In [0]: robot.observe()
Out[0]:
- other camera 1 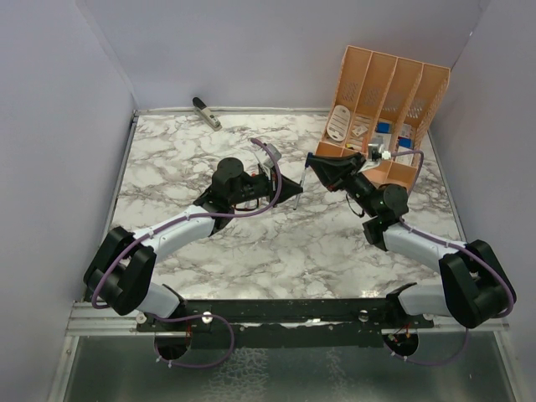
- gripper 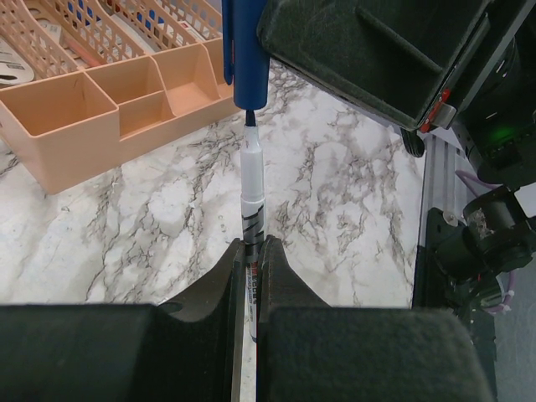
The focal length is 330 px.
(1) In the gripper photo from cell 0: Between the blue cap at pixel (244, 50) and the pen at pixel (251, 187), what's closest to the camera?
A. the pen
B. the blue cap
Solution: B.
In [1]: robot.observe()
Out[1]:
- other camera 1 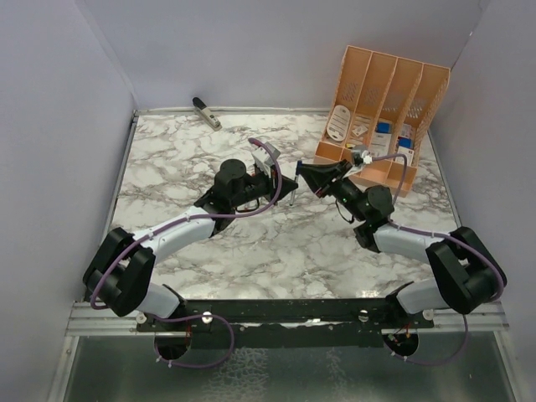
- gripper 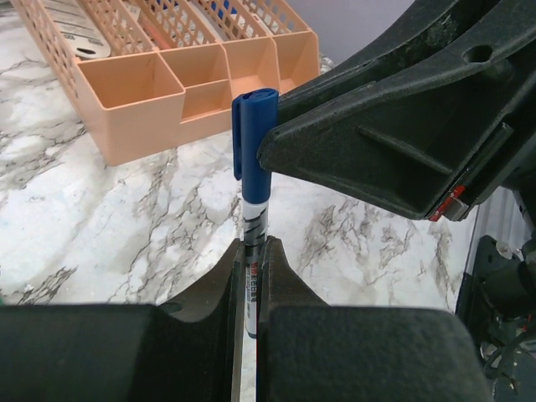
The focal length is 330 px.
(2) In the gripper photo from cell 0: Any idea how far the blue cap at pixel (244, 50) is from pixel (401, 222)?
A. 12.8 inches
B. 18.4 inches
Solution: B.
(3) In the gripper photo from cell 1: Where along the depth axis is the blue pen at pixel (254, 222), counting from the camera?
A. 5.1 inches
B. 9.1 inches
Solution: A.
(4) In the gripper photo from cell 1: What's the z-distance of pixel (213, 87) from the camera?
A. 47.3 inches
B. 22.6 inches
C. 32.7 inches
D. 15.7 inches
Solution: D.
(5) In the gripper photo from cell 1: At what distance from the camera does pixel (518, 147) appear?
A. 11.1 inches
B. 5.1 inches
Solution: B.
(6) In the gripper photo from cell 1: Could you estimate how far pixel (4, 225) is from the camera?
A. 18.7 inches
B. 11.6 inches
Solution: B.
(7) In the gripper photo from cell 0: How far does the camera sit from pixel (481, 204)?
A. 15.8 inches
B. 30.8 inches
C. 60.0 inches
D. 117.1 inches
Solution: A.
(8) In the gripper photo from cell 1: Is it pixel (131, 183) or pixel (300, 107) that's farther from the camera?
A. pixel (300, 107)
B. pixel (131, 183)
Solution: B.
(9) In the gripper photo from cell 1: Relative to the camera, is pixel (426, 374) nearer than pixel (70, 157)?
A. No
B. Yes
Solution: B.
